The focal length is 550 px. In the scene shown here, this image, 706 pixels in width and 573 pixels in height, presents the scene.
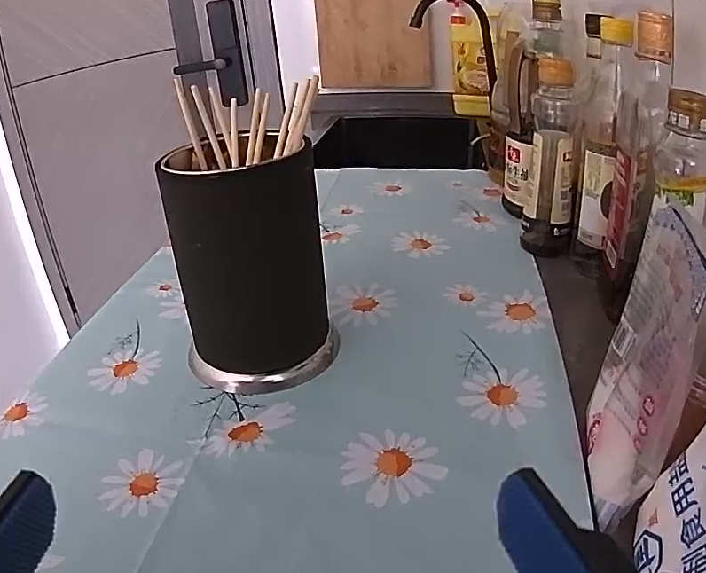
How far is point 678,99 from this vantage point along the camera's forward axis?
29.4cm

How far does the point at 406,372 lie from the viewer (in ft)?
1.284

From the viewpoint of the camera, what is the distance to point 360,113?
119.0 centimetres

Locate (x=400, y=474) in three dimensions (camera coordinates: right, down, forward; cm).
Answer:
(3.0, 10.9, 30.7)

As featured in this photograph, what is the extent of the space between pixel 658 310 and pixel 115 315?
17.80 inches

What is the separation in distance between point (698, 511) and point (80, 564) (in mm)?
317

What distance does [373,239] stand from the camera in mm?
591

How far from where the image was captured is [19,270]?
1.592 metres

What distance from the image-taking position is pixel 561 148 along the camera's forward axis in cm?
49.3

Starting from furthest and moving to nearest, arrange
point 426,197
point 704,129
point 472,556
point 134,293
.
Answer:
point 426,197, point 134,293, point 704,129, point 472,556

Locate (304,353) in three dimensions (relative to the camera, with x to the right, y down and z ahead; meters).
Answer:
(-0.035, 0.048, 0.392)

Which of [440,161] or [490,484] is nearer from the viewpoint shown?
[490,484]

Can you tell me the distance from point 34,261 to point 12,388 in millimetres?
454

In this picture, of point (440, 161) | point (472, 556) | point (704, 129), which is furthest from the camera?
point (440, 161)

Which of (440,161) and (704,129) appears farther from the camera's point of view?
(440,161)

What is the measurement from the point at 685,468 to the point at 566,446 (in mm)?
105

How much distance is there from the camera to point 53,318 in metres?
1.778

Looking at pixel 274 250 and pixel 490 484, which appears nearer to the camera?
pixel 490 484

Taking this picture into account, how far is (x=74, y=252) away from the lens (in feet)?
5.346

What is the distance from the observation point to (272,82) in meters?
1.264

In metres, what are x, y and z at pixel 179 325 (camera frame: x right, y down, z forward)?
(-0.152, 0.034, 0.463)

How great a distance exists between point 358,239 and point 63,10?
1.242 m

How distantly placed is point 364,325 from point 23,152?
1.517 m
